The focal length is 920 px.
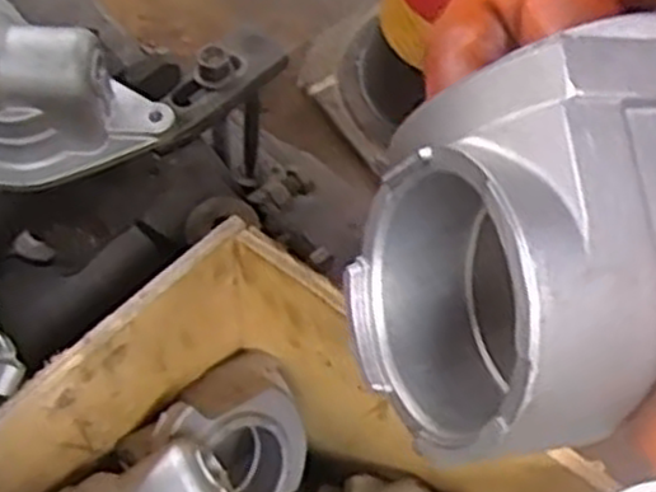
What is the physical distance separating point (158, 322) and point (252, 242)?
2.82 inches

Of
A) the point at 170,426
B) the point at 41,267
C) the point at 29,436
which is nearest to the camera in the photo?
the point at 29,436

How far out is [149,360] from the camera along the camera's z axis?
1.823 ft

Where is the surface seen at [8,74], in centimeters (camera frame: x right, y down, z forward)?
(-18.2, -9.7, 50.8)

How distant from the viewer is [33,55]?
0.513 meters

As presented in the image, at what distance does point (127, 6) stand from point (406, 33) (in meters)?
0.423

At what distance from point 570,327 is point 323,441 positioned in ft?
1.691

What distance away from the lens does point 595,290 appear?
0.634 feet

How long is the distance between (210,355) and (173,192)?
120mm

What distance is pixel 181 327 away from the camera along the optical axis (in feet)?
1.856

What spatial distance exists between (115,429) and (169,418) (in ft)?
0.170

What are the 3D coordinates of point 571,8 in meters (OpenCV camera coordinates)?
(0.070, -0.069, 0.270)

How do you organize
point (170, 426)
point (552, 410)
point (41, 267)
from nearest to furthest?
point (552, 410)
point (170, 426)
point (41, 267)

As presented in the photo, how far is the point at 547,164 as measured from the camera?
20.3cm

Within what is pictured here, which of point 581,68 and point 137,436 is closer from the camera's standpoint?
point 581,68

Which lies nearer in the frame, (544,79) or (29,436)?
(544,79)

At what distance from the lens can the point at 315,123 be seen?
3.716 ft

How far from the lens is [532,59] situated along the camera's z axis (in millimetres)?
209

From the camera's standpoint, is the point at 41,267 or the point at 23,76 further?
the point at 41,267

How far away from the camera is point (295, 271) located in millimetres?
514

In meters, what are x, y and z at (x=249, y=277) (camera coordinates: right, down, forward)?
(-0.048, 0.019, 0.556)

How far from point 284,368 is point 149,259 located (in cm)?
13.6

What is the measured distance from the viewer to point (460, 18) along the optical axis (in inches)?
11.72
